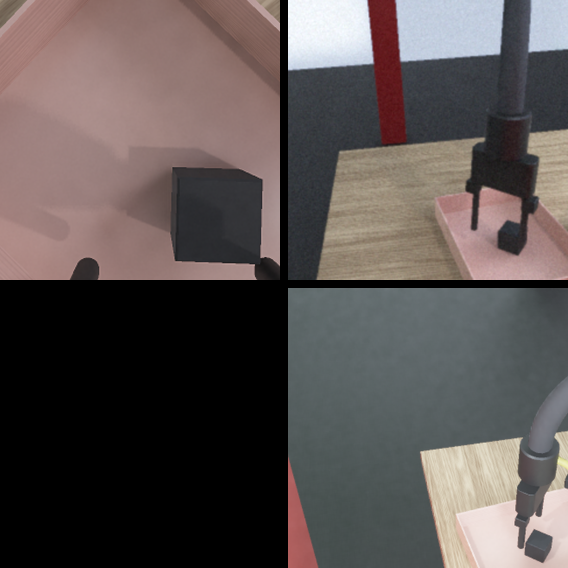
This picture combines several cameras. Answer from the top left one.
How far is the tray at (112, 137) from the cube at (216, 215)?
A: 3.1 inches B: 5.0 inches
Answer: A
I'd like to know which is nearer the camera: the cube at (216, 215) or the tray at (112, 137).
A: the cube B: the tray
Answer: A
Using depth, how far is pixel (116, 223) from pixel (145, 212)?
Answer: 0.8 inches
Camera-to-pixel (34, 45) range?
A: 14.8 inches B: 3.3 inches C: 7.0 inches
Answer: C
